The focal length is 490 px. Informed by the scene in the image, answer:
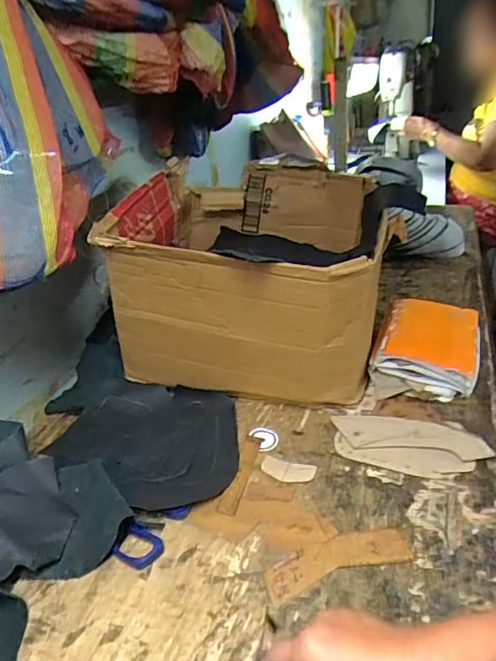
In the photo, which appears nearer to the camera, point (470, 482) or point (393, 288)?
point (470, 482)

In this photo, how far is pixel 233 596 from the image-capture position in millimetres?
451

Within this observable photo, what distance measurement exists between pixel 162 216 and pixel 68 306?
209 mm

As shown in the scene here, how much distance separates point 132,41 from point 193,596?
0.635 m

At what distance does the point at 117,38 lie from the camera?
0.598 metres

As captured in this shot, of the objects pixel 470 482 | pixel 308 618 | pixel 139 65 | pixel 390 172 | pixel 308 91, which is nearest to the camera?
pixel 308 618

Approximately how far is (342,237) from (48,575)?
2.281 feet

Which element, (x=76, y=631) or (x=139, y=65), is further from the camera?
(x=139, y=65)

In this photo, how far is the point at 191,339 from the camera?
2.096 ft

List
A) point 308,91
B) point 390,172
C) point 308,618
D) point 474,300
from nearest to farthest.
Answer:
point 308,618, point 474,300, point 390,172, point 308,91

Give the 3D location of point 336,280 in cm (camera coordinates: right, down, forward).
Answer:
(9.7, -5.5, 53.9)

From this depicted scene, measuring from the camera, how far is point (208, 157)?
116.5 cm

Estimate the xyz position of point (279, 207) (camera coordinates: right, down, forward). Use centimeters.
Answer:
(5.9, -22.9, 91.4)

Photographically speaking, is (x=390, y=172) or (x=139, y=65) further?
(x=390, y=172)

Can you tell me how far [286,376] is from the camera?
627 mm

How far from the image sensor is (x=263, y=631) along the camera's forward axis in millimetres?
420

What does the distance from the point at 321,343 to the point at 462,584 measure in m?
0.280

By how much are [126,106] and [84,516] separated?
61.9cm

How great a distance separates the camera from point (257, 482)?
0.566 meters

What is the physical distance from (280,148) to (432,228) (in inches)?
25.88

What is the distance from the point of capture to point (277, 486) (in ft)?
1.837

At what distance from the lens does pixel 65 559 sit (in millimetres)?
494

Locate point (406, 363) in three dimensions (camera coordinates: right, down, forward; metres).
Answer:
(0.216, 0.045, 0.666)
